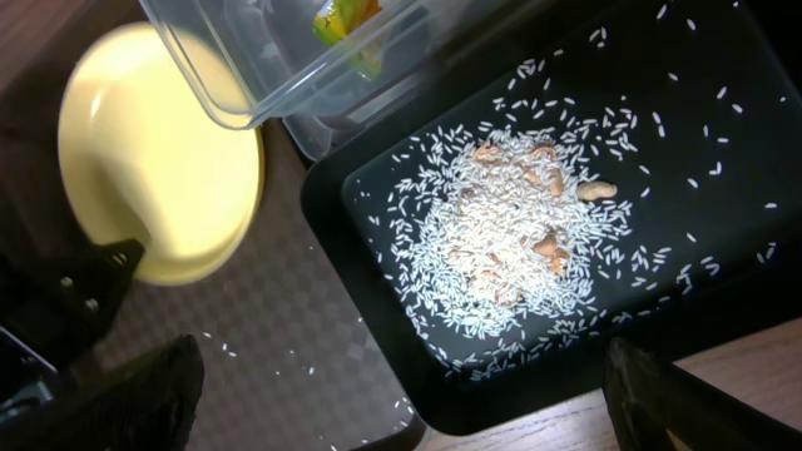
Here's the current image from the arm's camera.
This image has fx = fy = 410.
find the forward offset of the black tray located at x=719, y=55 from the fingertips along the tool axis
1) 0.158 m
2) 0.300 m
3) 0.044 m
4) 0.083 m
1) 0.158 m
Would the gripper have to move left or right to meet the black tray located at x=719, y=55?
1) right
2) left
1) right
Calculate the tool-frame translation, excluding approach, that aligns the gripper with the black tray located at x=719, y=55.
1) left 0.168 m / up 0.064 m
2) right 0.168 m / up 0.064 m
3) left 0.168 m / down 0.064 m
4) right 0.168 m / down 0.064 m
2) right 0.168 m / up 0.064 m
